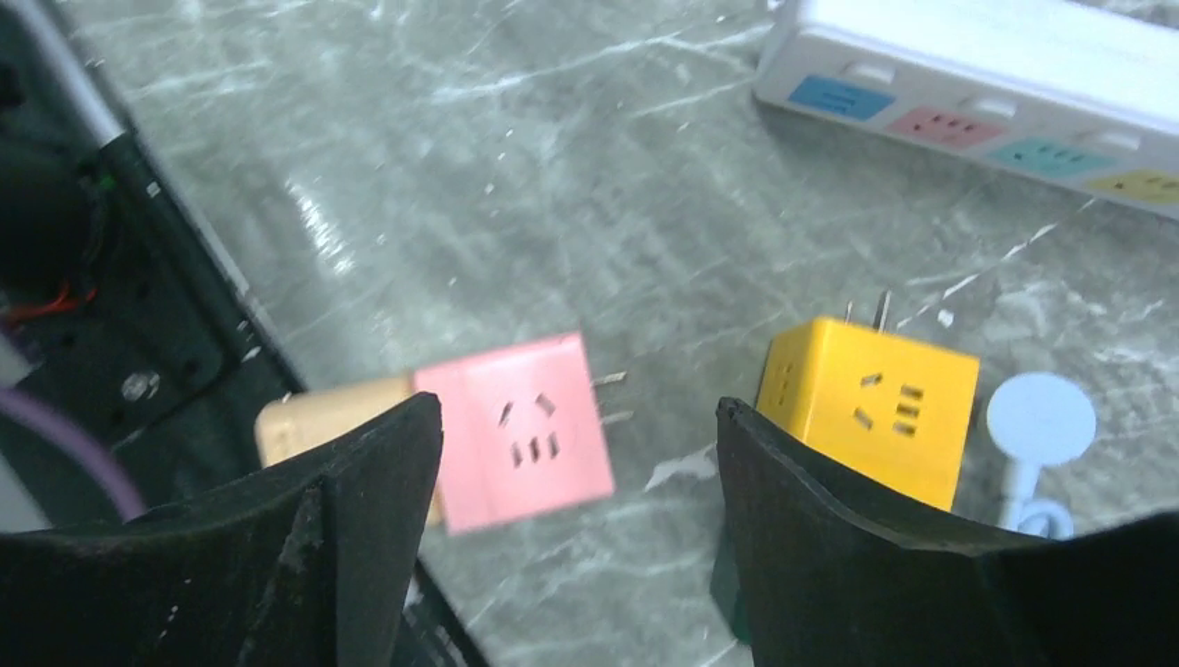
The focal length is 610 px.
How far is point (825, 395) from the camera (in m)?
0.20
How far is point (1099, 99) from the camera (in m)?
0.18
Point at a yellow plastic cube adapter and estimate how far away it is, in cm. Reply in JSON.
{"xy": [865, 392], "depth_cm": 20.4}
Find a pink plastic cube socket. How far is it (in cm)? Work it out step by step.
Pixel: (526, 457)
Edges: (495, 352), (534, 514)
Size in the image = sqrt((534 - 495)^2 + (514 - 352)^2) = 167 px
True size: about 5.7 cm
Distance = focal length * true size / size in the image = 610 * 5.7 / 167 = 20.8 cm
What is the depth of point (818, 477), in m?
0.09
